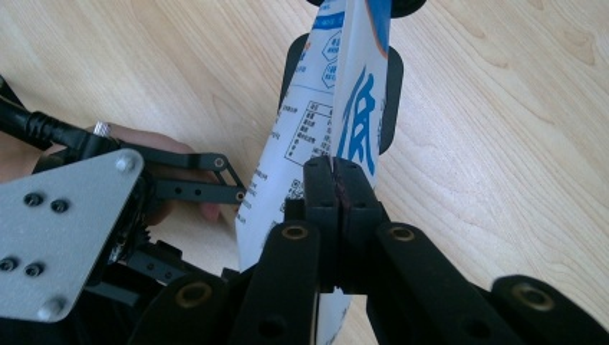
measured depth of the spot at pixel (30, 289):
10.2 centimetres
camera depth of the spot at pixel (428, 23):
27.6 centimetres
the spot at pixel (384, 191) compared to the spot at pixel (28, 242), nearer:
the spot at pixel (28, 242)
